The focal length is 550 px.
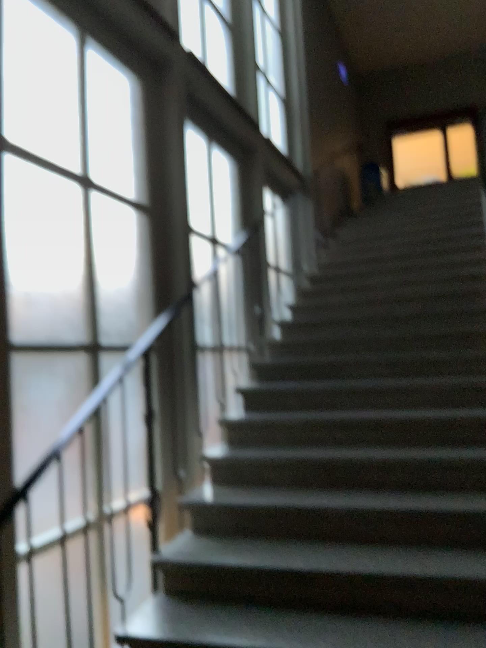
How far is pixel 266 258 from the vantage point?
4.82 m

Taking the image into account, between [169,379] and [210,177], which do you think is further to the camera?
[210,177]

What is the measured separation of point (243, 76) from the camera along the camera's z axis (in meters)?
4.77

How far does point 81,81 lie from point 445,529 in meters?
2.83

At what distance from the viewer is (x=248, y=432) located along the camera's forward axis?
325 cm

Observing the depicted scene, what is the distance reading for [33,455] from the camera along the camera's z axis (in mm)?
2029

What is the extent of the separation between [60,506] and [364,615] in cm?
119

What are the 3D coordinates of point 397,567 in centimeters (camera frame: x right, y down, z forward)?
(60, 96, 211)

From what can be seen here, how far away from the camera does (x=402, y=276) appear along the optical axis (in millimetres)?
4785

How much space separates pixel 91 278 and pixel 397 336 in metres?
2.15

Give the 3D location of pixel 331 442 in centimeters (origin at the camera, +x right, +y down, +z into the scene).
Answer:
(49, 69, 302)

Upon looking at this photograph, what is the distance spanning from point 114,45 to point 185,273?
1405 mm

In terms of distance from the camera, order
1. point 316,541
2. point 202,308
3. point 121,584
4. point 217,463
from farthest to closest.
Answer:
point 202,308 → point 217,463 → point 316,541 → point 121,584

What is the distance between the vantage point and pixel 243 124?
4.70 metres

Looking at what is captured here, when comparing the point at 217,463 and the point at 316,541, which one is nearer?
the point at 316,541

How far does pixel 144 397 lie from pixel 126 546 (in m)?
1.16

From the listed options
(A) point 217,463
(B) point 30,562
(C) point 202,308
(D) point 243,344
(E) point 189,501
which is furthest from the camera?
(C) point 202,308

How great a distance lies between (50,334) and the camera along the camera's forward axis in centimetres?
251

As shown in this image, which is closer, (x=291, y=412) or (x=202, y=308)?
(x=291, y=412)

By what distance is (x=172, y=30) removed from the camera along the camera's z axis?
3.59m

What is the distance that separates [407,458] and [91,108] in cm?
252

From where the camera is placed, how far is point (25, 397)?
2129 millimetres

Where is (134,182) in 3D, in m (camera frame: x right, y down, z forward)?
(-0.71, -0.89, 3.65)
